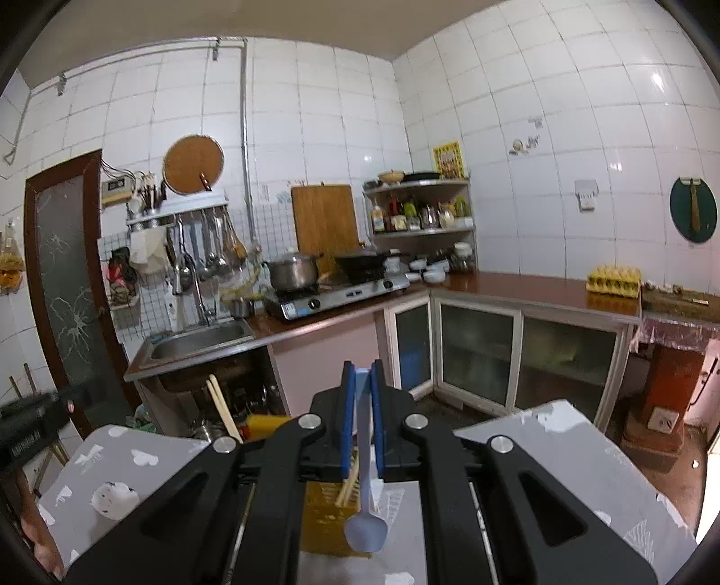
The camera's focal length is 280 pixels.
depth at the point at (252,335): 1.054 m.
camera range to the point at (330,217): 1.743 m.
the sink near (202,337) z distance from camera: 1.120 m.
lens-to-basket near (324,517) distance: 0.196 m.
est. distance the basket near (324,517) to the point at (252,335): 0.949 m.
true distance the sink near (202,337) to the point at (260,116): 1.360 m.
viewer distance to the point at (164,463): 0.350 m.
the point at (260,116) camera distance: 1.408 m.
